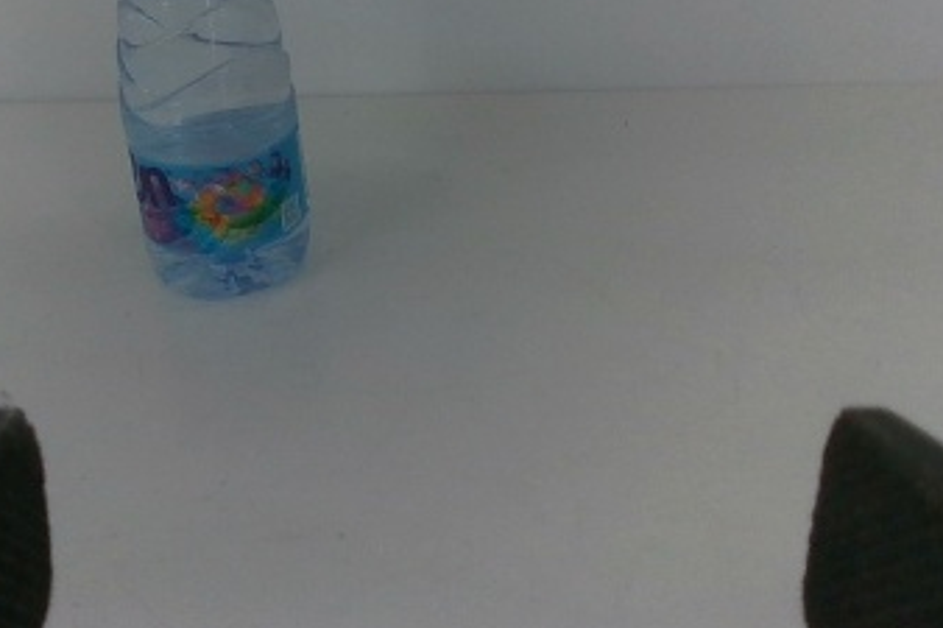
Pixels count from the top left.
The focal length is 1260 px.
Tell me the sideways offset of the bottle @ (x=210, y=121) relative to the end effector.
61 mm left.

What forward distance along the gripper's pointing direction separates the fingertips from the bottle @ (x=210, y=121)?
329 mm.

